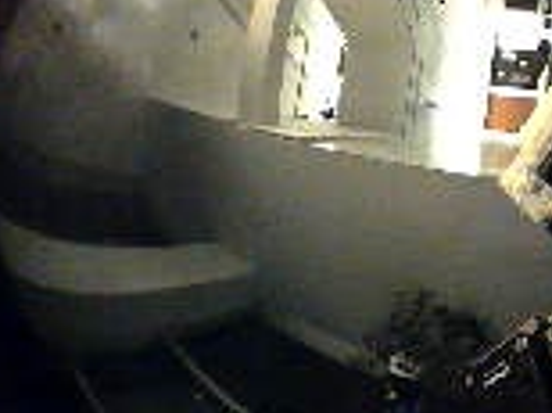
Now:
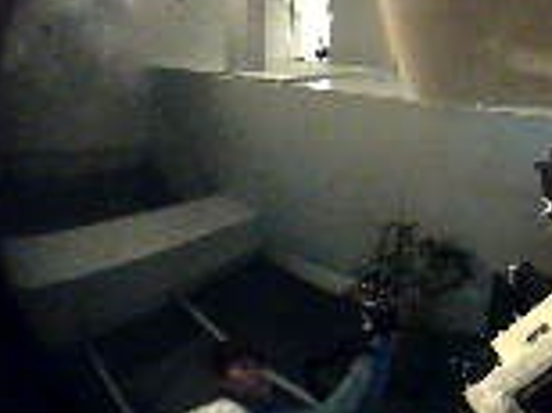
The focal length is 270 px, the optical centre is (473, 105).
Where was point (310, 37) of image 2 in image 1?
[317, 97]
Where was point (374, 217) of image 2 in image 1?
[381, 282]
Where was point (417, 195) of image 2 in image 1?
[432, 262]
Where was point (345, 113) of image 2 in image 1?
[363, 175]
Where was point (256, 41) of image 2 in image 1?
[271, 94]
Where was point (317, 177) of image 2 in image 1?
[325, 239]
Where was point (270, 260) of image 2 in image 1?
[266, 318]
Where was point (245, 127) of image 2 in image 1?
[251, 179]
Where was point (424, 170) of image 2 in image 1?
[441, 236]
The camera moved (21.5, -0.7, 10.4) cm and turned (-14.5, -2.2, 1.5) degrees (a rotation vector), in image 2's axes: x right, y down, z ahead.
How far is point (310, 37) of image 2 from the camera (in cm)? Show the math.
Same point in image 1: (317, 97)
Lens distortion: too large to triangulate
Estimated depth ≈ 428.9 cm
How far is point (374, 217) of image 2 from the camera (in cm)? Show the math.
Same point in image 1: (381, 282)
Lens distortion: too large to triangulate
Estimated depth ≈ 201.1 cm
